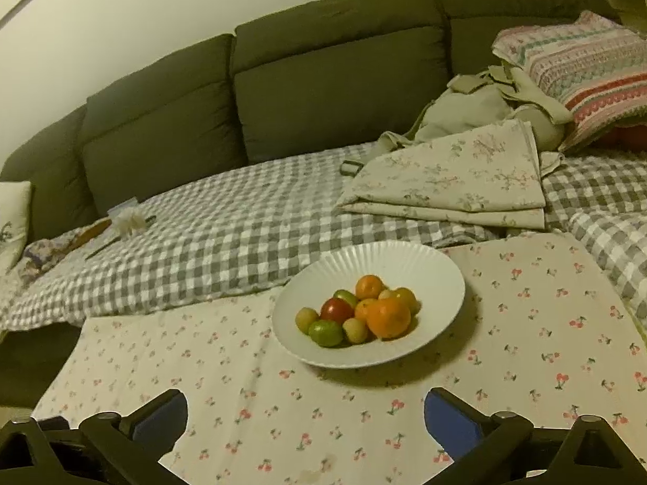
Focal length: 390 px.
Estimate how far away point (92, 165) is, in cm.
110.9
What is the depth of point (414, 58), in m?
0.781
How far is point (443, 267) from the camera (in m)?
0.419
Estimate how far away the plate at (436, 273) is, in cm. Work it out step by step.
True size ≈ 21.2 cm
Opposite edges: (271, 321), (466, 289)
Size in pixels = √((466 - 271)² + (321 - 289)²) = 198 px
Depth = focal length × true size / size in pixels = 390 × 21.2 / 198 = 41.8 cm
